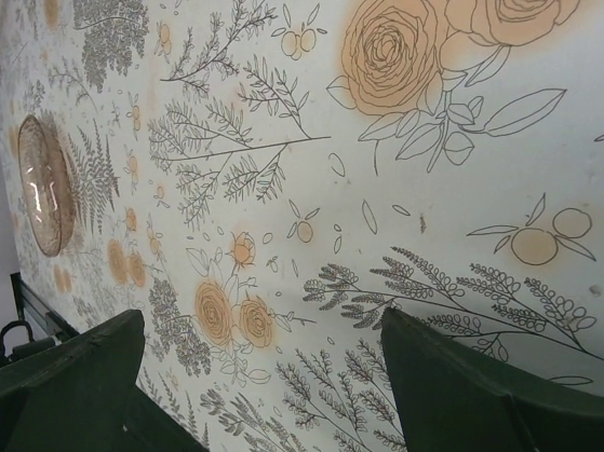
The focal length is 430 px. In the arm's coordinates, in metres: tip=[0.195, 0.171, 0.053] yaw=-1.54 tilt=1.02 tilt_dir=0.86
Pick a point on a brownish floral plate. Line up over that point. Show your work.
Brownish floral plate: at (41, 159)
Spot straight below the gripper: (341, 293)
Error right in the picture ≈ -0.405 m
Error up in the picture ≈ 0.050 m
Picture right, in the arm's axes = (cos(yaw), sin(yaw)) = (cos(-1.54), sin(-1.54)) = (0.031, -1.000)
Picture up, in the arm's axes = (-sin(yaw), cos(yaw)) = (1.000, 0.031)
Move = error right × picture right + error up × picture up = -0.405 × (0.031, -1.000) + 0.050 × (1.000, 0.031) = (0.037, 0.407) m
New position = tip + move = (0.195, 0.171) + (0.037, 0.407) = (0.232, 0.578) m
Length of the move = √(0.037² + 0.407²) = 0.409 m
Lined up already (within 0.02 m)? 0.409 ≥ 0.02, so no
